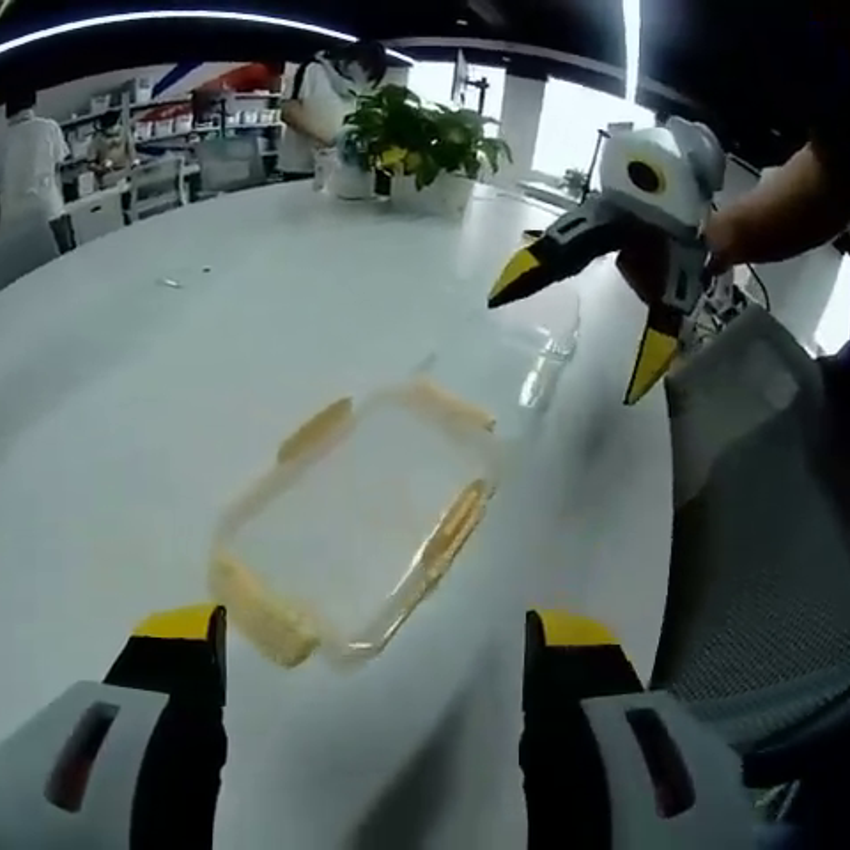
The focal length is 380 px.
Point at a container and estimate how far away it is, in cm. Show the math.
Location: (339, 540)
Edge pixels: (278, 450), (435, 585)
Apparent size = √((435 - 278)² + (585 - 450)²) = 207 px
True size ≈ 11.1 cm
Depth = focal length × true size / apparent size = 380 × 11.1 / 207 = 20.4 cm
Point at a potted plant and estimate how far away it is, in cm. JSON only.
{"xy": [432, 149], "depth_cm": 62.4}
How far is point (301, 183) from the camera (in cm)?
104.7
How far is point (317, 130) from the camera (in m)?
1.138
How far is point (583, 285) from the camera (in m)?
0.554
